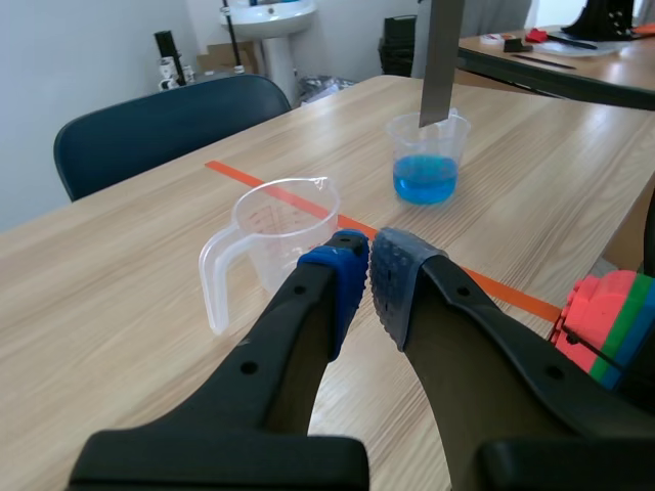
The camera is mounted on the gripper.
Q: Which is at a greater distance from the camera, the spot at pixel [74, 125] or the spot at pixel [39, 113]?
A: The spot at pixel [39, 113]
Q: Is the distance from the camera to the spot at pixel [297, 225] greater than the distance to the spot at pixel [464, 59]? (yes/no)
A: No
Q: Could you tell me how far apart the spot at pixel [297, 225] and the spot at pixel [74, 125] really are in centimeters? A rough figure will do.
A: 48 centimetres
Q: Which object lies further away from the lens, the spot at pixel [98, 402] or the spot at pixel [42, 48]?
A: The spot at pixel [42, 48]
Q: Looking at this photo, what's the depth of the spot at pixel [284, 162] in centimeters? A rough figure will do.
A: 62 centimetres
